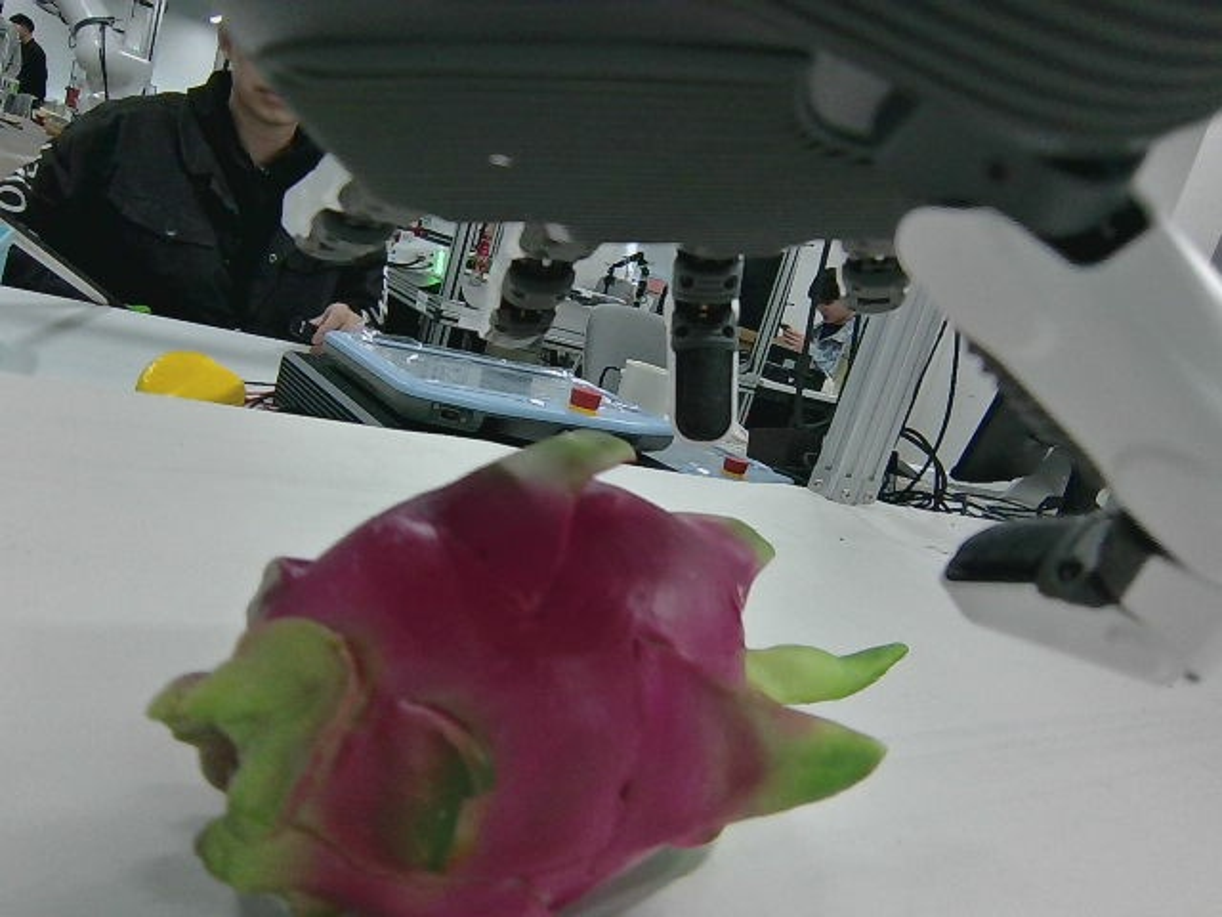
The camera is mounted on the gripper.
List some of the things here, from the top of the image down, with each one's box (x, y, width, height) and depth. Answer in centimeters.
yellow plastic object: [136, 352, 110, 53]; 67.6 cm
pink dragon fruit: [149, 434, 756, 483]; 15.6 cm

